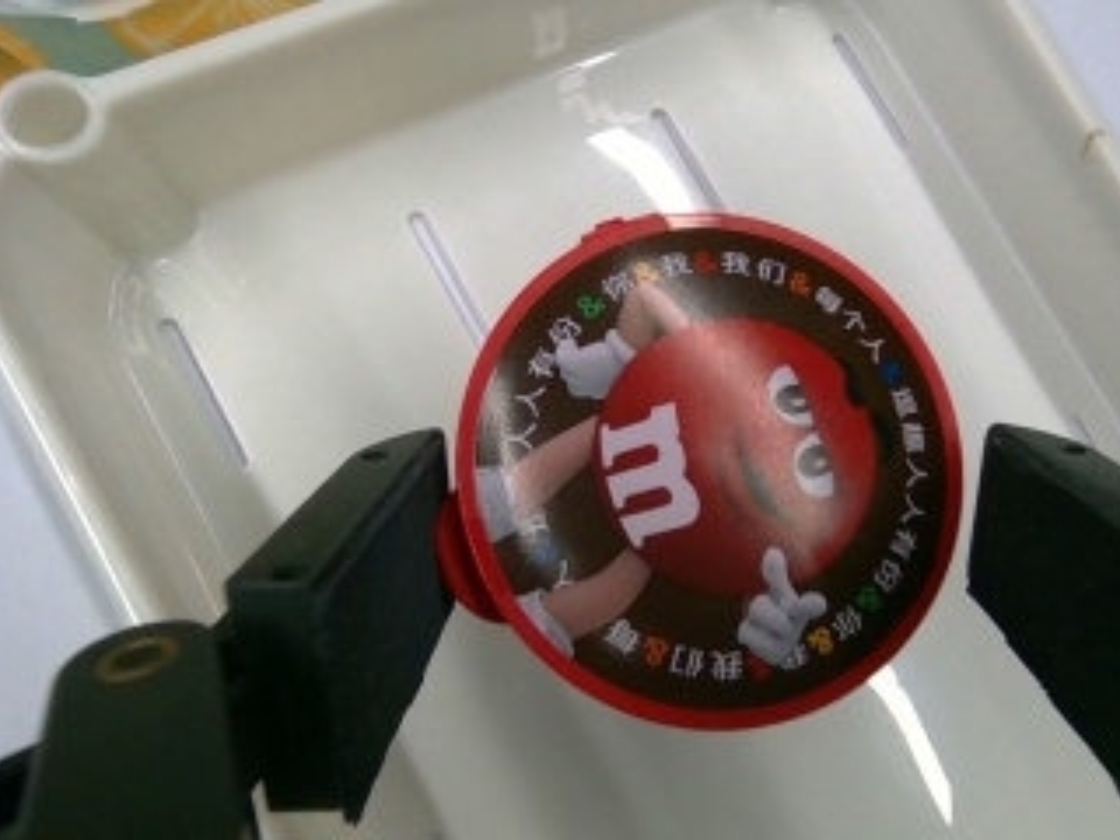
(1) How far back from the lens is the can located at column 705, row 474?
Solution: about 8.0cm
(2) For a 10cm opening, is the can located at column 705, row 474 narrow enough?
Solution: yes
